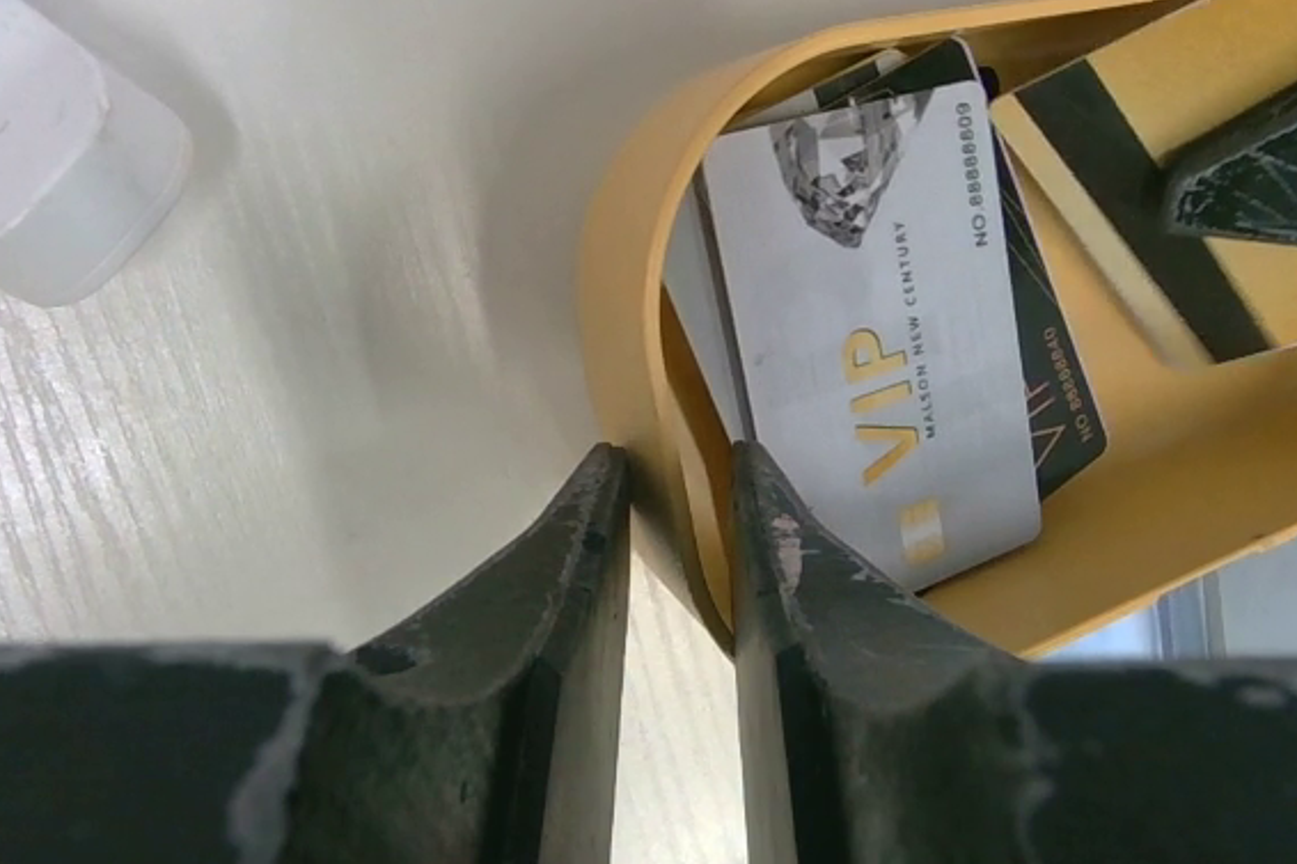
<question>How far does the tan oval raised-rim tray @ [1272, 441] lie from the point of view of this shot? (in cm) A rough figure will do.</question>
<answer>20cm</answer>
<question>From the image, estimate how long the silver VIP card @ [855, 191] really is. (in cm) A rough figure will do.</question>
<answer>8cm</answer>
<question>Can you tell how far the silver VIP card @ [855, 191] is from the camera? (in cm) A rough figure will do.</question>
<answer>16cm</answer>
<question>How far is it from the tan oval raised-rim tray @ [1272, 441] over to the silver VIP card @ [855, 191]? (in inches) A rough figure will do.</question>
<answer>5in</answer>
